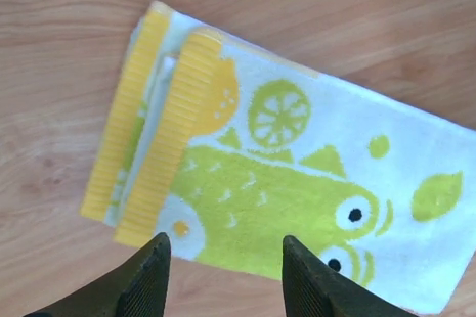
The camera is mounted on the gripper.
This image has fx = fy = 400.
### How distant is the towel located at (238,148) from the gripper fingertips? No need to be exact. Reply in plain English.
The towel located at (238,148) lies roughly 3 inches from the fingertips.

